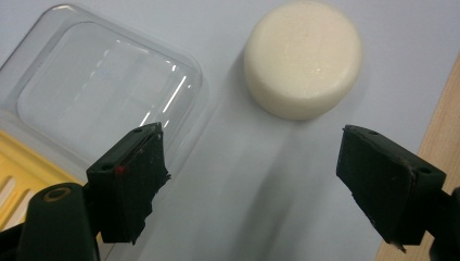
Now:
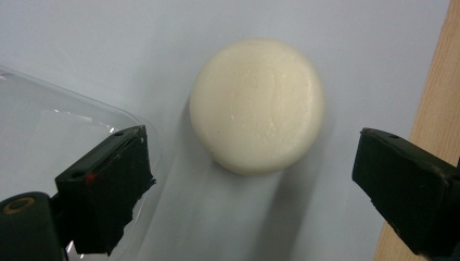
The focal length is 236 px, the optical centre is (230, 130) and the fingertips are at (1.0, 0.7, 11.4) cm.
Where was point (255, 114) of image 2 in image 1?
[303, 55]
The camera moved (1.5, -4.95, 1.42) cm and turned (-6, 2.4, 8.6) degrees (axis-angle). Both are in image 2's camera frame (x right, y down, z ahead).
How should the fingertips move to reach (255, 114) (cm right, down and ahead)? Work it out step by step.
Match in image 1: (303, 55)
Lens distortion: small
Corrected for the turn = (303, 55) rotated by (6, -2.4, -8.6) degrees = (281, 18)
Parallax in y = 18 - 114 = -96 px
Pixels from centre = 18 - 130 = -112 px
Depth = (focal length * move down - pixels from centre * move ahead) / parallax = (236 * (-4.95) - (-112) * 1.42) / (-96) = (-1168.2 - (-159.04)) / (-96) = -1009.16 / (-96) = 10.5 cm
Right of the camera = (x - centre x) * depth / focal length = (255 - 230) * 10.5 / 236 = 1.1 cm
Down from the camera = (y - centre y) * depth / focal length = (114 - 130) * 10.5 / 236 = -0.7 cm
Offset = (right, down, depth) - fingertips = (1.1, -0.7, 10.5) - (1.0, 0.7, 11.4) = (0.1, -1.4, -0.9) cm
Between the fingers? maybe
